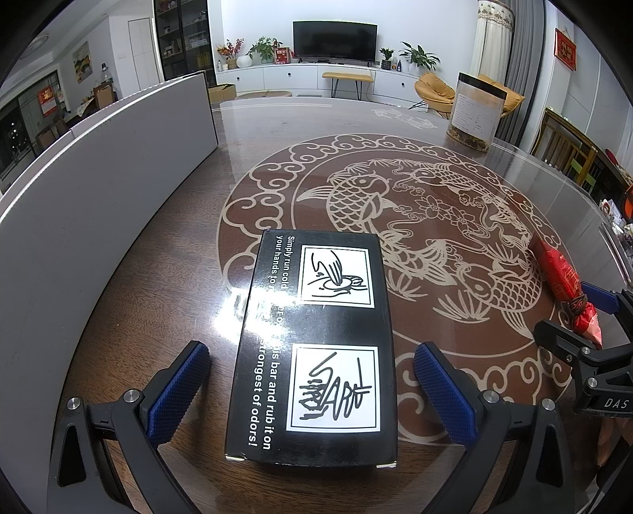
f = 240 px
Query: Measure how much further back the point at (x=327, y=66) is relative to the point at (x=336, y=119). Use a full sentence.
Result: The point at (x=327, y=66) sits deeper in the scene than the point at (x=336, y=119), by 57.3 inches.
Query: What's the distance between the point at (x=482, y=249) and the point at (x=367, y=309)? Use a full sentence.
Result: From the point at (x=482, y=249) to the point at (x=367, y=309) it is 5.1 inches.
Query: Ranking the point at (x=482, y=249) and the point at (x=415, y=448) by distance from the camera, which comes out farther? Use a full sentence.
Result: Seen from the camera, of the point at (x=482, y=249) and the point at (x=415, y=448) the further one is the point at (x=482, y=249).
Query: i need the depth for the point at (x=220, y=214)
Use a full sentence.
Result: The image puts the point at (x=220, y=214) at a depth of 6.7 inches.
